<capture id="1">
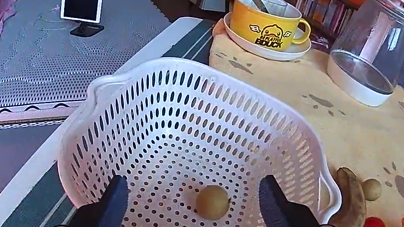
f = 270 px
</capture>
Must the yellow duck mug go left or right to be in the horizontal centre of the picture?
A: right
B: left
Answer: B
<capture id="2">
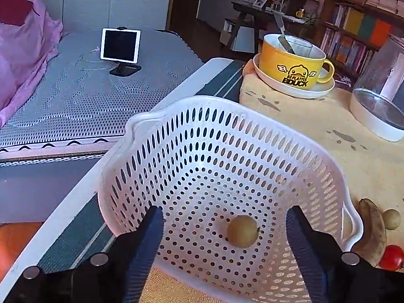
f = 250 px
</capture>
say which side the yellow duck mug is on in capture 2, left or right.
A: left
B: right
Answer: B
